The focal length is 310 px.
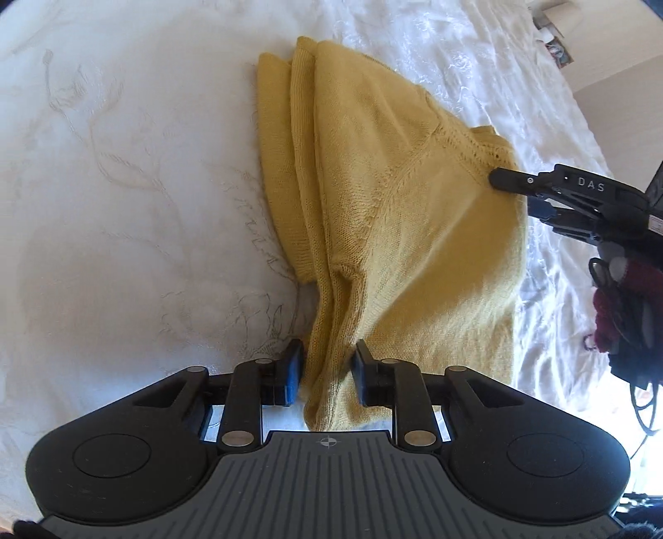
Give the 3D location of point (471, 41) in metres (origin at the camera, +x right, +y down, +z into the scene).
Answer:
(0.193, -0.320, 0.293)

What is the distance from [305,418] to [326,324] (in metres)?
0.04

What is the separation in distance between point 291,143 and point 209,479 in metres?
0.13

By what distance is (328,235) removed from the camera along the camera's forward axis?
0.405 feet

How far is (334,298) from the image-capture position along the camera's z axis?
12.5cm

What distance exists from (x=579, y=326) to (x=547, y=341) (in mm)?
106

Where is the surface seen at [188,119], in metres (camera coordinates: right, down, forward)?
(-0.062, -0.070, 0.114)

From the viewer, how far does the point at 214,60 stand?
0.12 metres

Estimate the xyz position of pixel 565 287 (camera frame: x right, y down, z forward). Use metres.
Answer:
(0.266, 0.011, 0.273)

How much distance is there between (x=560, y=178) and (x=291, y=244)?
160mm

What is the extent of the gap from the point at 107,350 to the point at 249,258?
0.223 feet

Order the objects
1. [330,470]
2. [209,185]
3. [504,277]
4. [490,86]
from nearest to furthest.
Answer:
[330,470], [209,185], [504,277], [490,86]

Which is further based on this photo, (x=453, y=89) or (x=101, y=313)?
(x=453, y=89)

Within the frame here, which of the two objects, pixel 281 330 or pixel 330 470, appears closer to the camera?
pixel 330 470

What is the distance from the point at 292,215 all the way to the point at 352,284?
1.58 inches

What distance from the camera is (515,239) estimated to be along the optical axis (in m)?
0.18

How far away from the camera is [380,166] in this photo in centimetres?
13.2

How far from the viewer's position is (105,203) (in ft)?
0.30

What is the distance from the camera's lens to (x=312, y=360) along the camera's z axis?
0.12 metres

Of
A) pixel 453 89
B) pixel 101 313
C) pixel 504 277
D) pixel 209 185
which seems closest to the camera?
pixel 101 313

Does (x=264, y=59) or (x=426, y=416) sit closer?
(x=426, y=416)

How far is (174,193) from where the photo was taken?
0.356 ft

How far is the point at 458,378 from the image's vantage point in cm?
8.5
